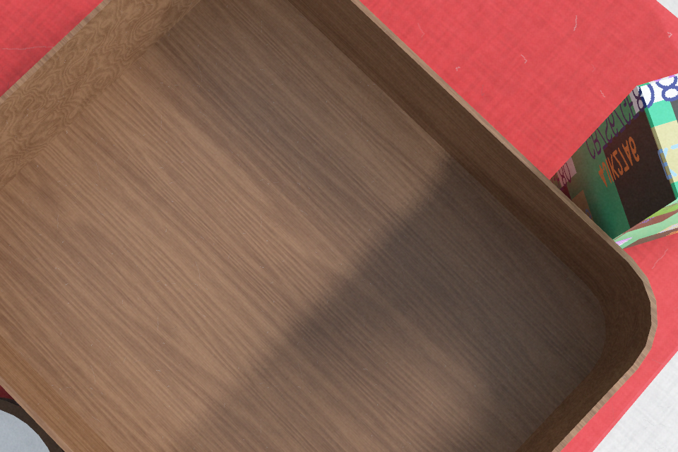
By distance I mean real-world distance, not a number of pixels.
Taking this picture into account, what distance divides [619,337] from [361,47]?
0.17m

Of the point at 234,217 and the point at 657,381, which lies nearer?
the point at 234,217

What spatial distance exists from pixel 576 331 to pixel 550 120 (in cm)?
10.0

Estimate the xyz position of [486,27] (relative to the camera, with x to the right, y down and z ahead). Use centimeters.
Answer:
(7.0, -9.5, 57.7)

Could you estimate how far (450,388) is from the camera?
54.7cm

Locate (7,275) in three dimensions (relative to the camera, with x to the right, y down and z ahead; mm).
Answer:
(-151, 22, 553)

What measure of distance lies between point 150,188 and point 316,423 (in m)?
0.13

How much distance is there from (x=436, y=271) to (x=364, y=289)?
0.113 ft

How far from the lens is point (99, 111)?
565 millimetres

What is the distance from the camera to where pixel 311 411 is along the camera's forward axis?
0.55 meters

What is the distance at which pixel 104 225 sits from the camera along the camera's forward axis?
557 millimetres

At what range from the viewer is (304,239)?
0.56 meters

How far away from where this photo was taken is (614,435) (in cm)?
117.0

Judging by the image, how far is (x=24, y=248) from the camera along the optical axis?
555 mm

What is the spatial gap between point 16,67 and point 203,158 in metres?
0.10

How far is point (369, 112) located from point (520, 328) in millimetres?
122

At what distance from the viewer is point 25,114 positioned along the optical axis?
20.22 inches

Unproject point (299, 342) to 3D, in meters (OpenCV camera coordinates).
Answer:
(-0.018, 0.053, 0.549)

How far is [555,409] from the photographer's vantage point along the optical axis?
0.54 metres
